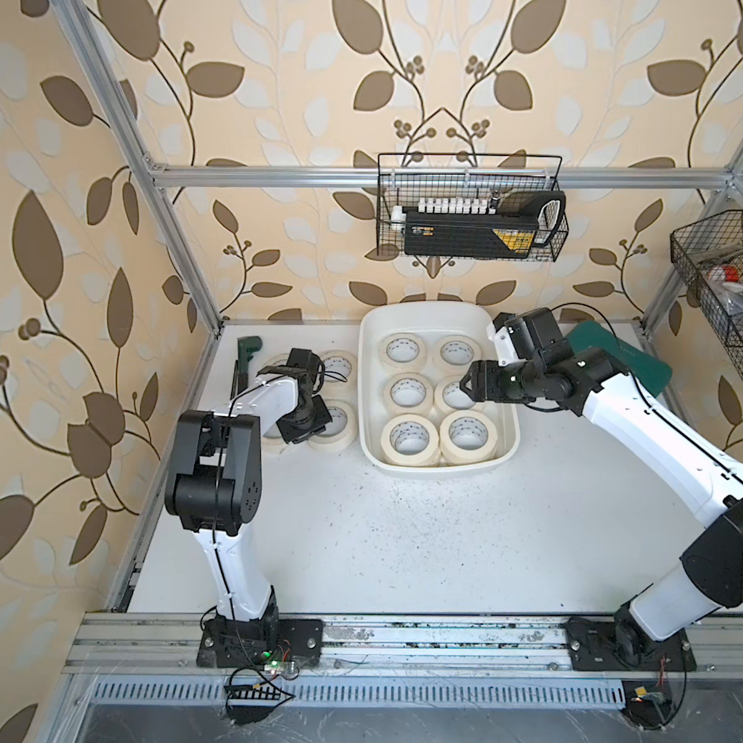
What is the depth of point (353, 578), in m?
0.830
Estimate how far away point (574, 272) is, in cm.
114.2
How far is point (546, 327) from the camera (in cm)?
62.4
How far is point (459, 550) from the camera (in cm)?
85.6
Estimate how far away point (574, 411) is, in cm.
58.2
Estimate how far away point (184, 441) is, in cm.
53.1
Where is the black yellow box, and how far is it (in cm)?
(512, 228), 84.5 cm
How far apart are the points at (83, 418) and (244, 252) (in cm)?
51.2
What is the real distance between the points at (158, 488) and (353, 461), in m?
0.428
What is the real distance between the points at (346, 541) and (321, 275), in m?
0.641
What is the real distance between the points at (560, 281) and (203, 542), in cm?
98.8
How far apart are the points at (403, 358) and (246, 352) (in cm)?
39.9
